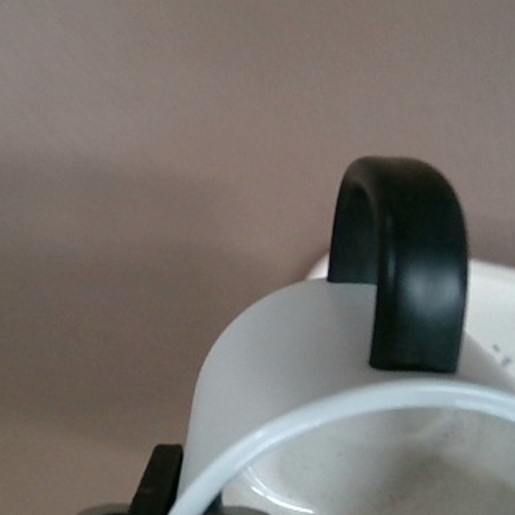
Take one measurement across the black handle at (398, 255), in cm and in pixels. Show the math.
Real size ≈ 4.1 cm
Endpoints: (392, 367), (404, 158)
Size in the image = √((404 − 392)² + (367 − 158)²) = 209 px
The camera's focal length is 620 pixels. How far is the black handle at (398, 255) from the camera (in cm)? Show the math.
Distance from the camera = focal length × real size ÷ size in the image = 620 × 4.1 ÷ 209 = 12.2 cm
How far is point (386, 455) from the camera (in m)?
0.187
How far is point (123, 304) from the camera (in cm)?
30.8
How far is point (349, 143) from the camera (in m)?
0.285
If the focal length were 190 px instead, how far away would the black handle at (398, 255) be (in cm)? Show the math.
Distance from the camera = focal length × real size ÷ size in the image = 190 × 4.1 ÷ 209 = 3.7 cm
